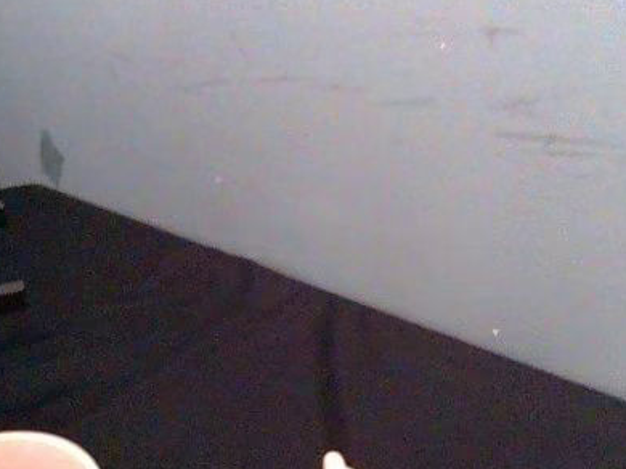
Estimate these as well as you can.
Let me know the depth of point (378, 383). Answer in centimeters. It's about 43.7 centimeters away.
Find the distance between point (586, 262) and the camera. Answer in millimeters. It's about 399 millimeters away.
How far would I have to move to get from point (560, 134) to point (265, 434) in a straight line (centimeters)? I get 25.6 centimeters.
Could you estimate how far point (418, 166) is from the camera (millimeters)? Depth: 455 millimeters.
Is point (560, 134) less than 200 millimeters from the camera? No.
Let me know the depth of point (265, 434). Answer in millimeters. 397 millimeters from the camera.
